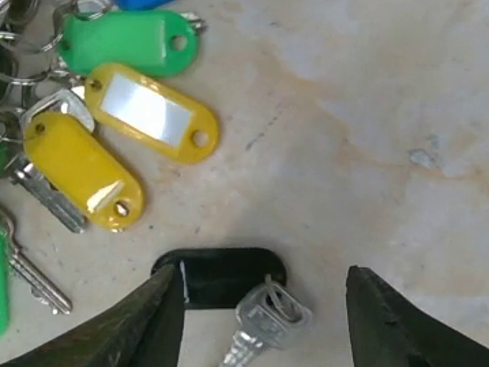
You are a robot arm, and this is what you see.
Drag the green key located at (155, 42) horizontally toward the nearest side edge of the frame. Which of its sides is at the front, right or left?
left

Suppose the green key located at (155, 42) gets flicked horizontally so it crosses the whole picture before leaving. Does it go right or left?
right

